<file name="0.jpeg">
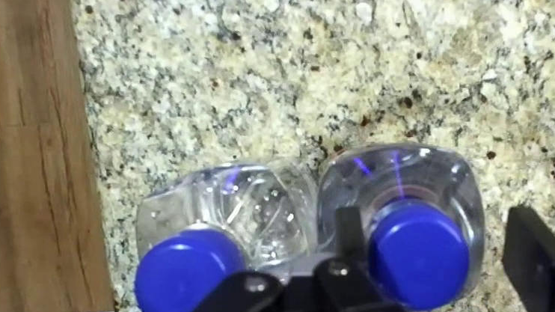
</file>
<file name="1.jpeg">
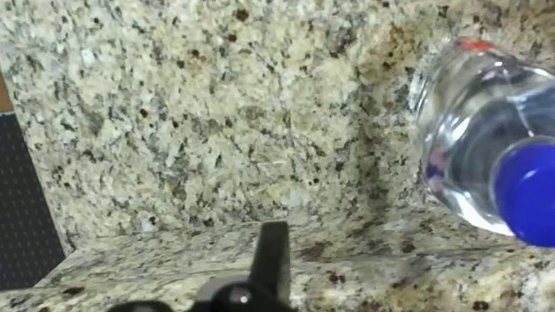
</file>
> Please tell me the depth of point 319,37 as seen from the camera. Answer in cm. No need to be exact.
33
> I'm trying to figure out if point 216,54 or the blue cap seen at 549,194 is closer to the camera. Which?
blue cap seen at 549,194
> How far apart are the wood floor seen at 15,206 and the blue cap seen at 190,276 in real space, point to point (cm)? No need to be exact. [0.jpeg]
124
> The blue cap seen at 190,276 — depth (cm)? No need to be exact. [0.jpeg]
16
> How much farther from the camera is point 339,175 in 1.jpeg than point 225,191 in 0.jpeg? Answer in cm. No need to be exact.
16
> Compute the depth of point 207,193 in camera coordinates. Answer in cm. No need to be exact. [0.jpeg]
20
